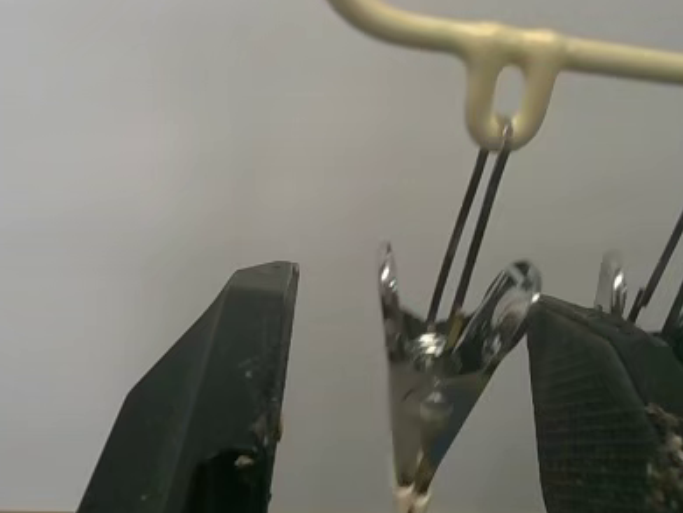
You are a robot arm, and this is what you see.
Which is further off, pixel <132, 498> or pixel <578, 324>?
Pixel <578, 324>.
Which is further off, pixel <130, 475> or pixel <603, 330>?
Pixel <603, 330>.
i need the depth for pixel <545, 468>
97 millimeters.
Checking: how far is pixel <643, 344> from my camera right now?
80 millimeters.
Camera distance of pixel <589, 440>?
81 millimeters.
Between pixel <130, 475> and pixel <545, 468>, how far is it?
59 millimeters.
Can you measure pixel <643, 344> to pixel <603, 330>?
5 millimeters.
